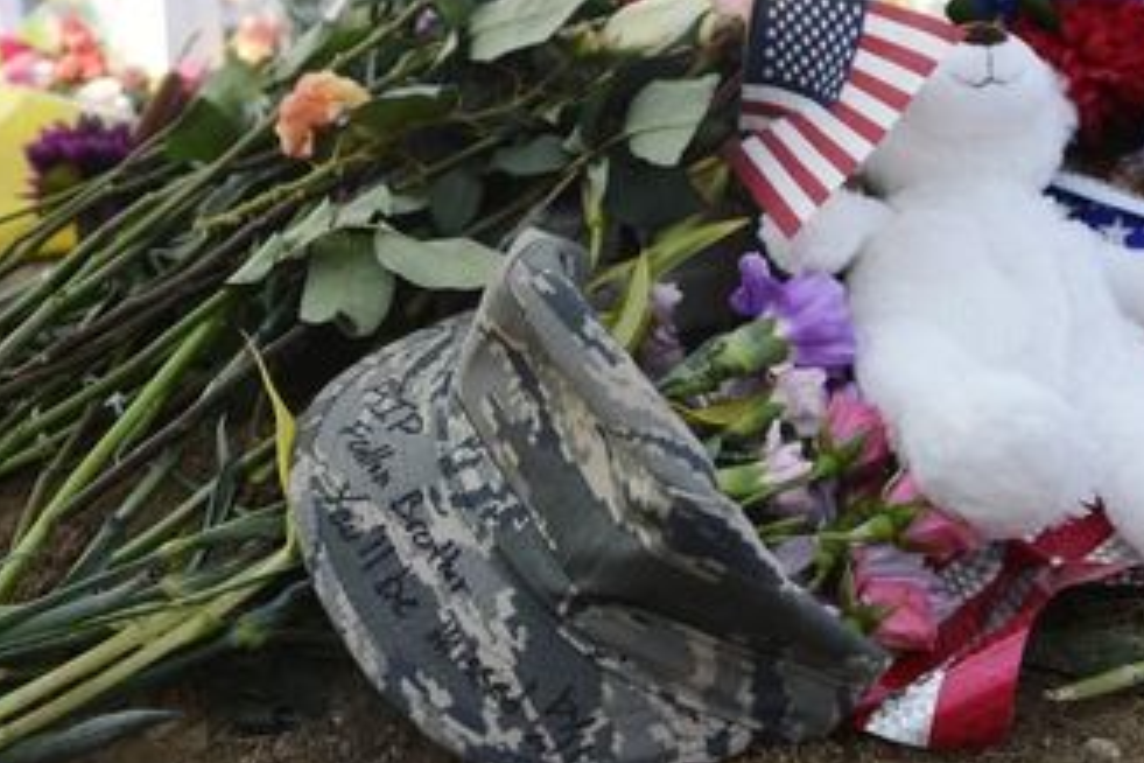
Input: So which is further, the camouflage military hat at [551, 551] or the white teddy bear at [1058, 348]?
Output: white teddy bear
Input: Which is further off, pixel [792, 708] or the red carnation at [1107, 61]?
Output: red carnation at [1107, 61]
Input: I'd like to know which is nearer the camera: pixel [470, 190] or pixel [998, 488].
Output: pixel [998, 488]
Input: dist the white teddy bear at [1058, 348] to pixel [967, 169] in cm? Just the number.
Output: 9.4
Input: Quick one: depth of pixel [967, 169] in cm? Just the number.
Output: 61.2
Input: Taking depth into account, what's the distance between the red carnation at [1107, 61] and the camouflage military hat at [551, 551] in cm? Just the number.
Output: 38.9
